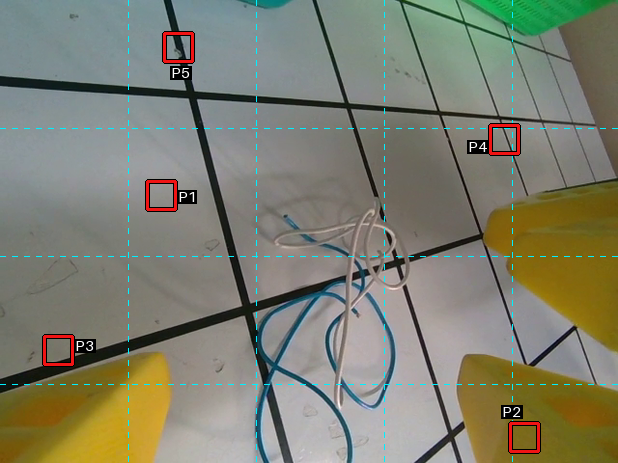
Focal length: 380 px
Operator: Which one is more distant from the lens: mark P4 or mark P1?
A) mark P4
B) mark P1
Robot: A
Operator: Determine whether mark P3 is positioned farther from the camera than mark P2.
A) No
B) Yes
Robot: B
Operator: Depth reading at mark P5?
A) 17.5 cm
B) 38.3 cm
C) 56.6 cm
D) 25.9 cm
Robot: A
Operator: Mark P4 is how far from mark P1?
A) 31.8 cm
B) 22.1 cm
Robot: A
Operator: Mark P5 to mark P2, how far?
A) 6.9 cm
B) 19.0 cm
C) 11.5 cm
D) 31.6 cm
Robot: B
